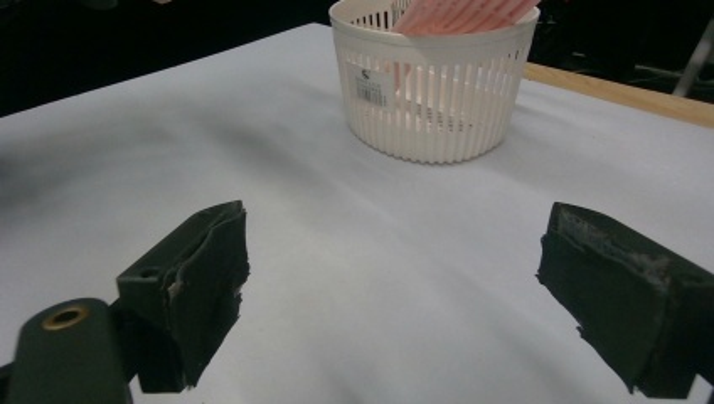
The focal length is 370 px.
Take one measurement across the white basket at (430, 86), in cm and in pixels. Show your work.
Real size: about 13.5 cm
Opposite edges: (341, 76), (518, 88)
Size in the image = sqrt((518 - 341)^2 + (88 - 76)^2) = 177 px
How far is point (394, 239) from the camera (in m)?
0.237
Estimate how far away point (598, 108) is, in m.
0.344
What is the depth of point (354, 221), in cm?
25.2
